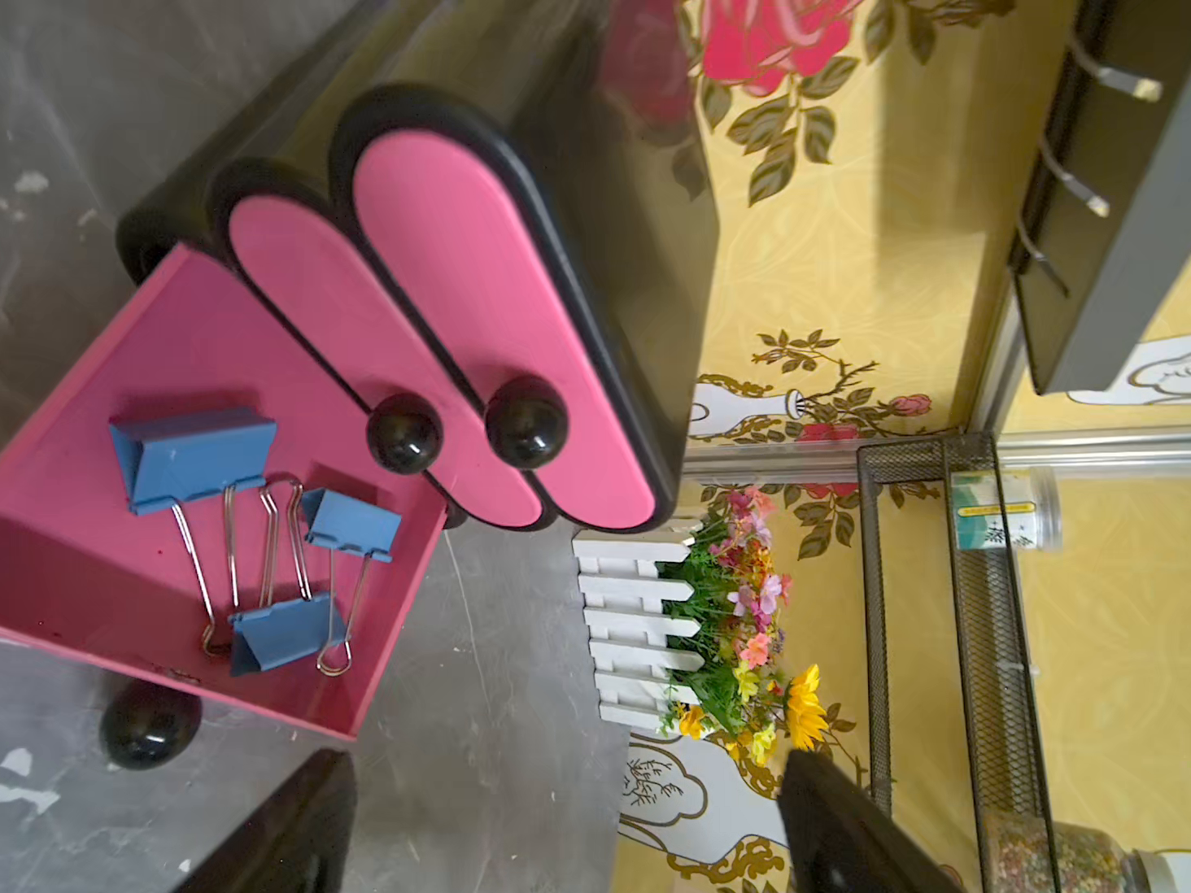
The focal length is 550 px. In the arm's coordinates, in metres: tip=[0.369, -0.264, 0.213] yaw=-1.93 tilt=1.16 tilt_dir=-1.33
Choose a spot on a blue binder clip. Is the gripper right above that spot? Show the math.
Blue binder clip: pixel (281, 632)
Spot straight below the gripper: (98, 667)
Gap right in the image: about 0.078 m
Gap up in the image: about -0.005 m (measured parallel to the ground, though from here the point appears above the landing spot)
Image right, in the arm's axes = (cos(yaw), sin(yaw)) = (cos(-1.93), sin(-1.93)) = (-0.352, -0.936)
Image up, in the arm's axes = (-sin(yaw), cos(yaw)) = (0.936, -0.352)
Move = gap right * image right + gap up * image up = 0.078 * (-0.352, -0.936) + (-0.005) * (0.936, -0.352) = (-0.032, -0.071) m
Target = tip + move = (0.369, -0.264) + (-0.032, -0.071) = (0.337, -0.335) m
Length of the move = sqrt((-0.032)^2 + (-0.071)^2) = 0.078 m
Lined up (within 0.02 m)? 0.078 >= 0.02, so no
